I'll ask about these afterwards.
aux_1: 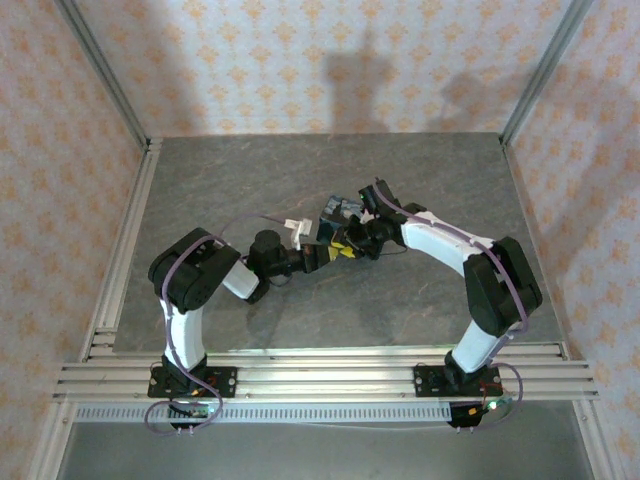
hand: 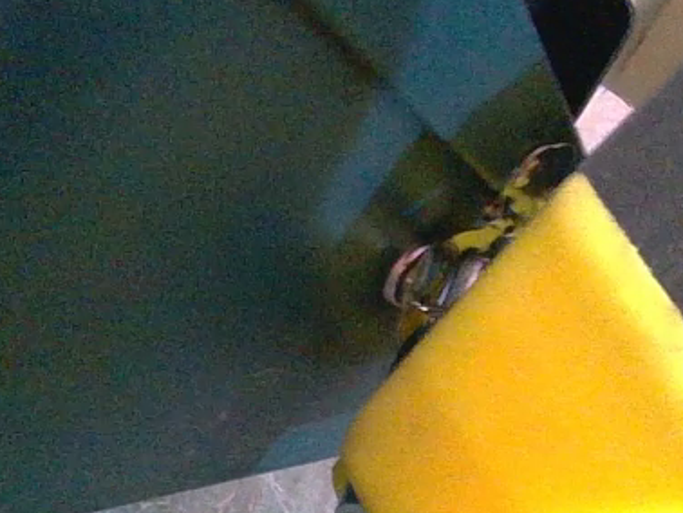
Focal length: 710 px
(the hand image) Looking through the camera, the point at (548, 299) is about 6.5 centimetres away.
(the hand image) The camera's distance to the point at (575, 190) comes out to 6.4 centimetres.
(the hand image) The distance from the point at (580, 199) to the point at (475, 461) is 2.7 centimetres.
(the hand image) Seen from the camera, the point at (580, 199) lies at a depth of 6.3 centimetres.
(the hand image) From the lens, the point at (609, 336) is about 6.2 centimetres away.
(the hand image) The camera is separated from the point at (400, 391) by 7.7 centimetres.
